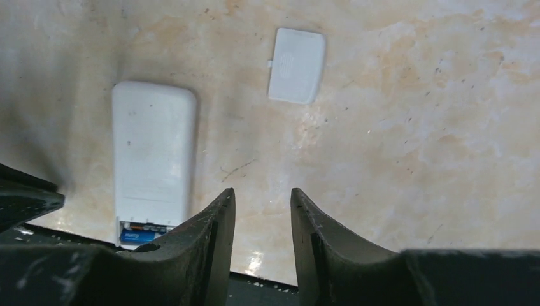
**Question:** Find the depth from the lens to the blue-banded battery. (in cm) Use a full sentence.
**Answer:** The blue-banded battery appears at a camera distance of 21.7 centimeters.

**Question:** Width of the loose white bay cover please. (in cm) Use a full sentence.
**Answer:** From the image, the width of the loose white bay cover is estimated at 3.9 centimeters.

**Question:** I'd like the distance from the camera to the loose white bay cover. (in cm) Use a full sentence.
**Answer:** In camera coordinates, the loose white bay cover has a depth of 19.5 centimeters.

